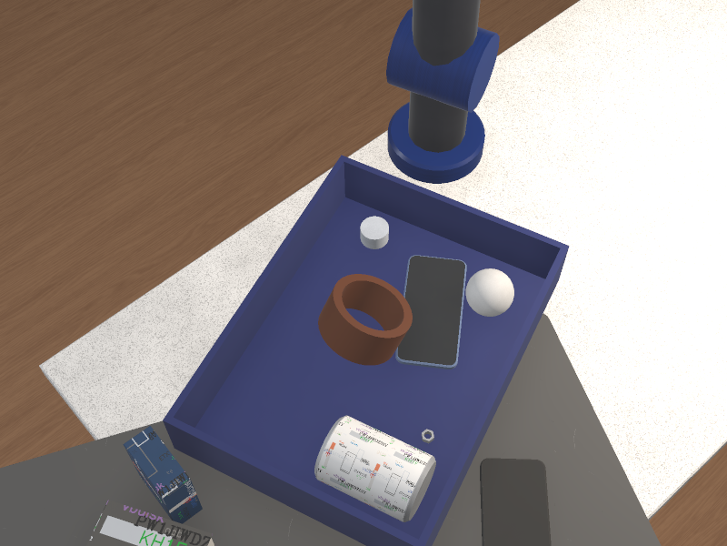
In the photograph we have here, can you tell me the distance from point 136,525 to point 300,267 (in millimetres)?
369

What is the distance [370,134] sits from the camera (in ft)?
8.437

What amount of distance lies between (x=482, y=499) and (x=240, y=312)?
1.091ft

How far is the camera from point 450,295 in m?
1.180

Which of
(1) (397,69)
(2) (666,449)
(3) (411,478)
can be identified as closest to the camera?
(3) (411,478)

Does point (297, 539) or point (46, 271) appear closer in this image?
point (297, 539)

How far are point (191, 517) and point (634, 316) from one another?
565mm

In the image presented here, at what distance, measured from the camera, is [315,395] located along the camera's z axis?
111.8 centimetres

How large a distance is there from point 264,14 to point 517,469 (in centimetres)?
204.6

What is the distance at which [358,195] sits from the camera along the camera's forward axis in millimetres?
1252

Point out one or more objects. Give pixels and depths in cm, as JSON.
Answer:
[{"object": "box", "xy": [164, 475], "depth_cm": 97.4}]

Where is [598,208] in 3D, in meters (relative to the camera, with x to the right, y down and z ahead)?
(0.303, -0.083, 1.263)

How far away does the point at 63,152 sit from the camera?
8.337ft

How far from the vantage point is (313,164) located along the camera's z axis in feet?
8.260

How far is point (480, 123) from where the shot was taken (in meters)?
1.296

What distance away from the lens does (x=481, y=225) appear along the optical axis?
1178mm

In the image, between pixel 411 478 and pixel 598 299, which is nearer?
pixel 411 478

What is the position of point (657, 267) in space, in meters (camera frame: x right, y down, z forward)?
(0.364, -0.007, 1.215)
